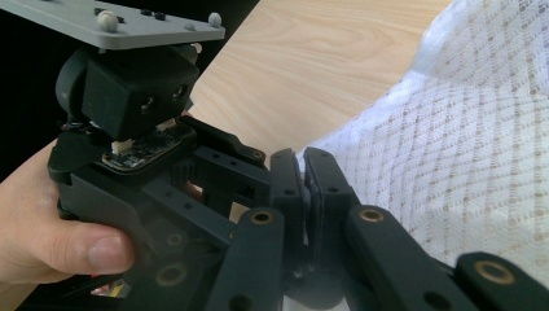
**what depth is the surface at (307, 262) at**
~8.3 centimeters.

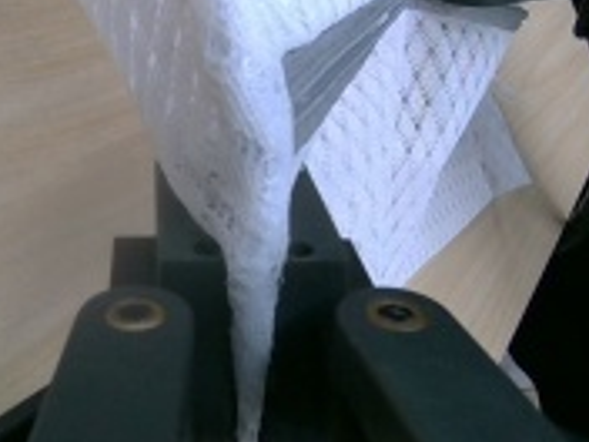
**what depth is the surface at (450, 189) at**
~29.8 centimeters.

